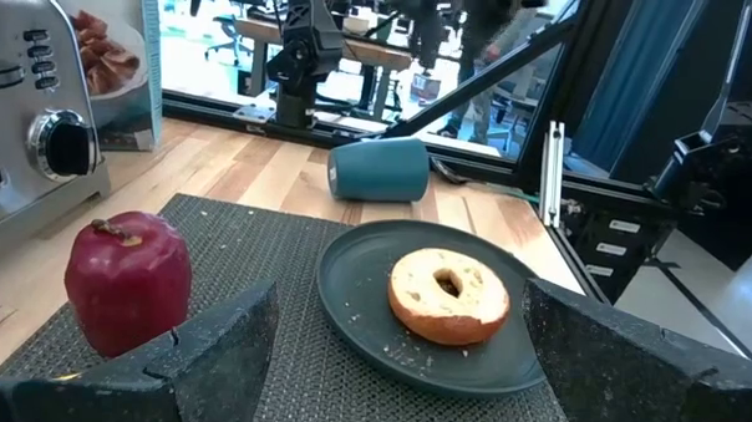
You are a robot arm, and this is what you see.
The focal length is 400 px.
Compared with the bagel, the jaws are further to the left in the image.
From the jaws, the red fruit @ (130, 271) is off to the left as seen in the photo.
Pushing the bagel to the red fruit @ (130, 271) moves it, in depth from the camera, closer
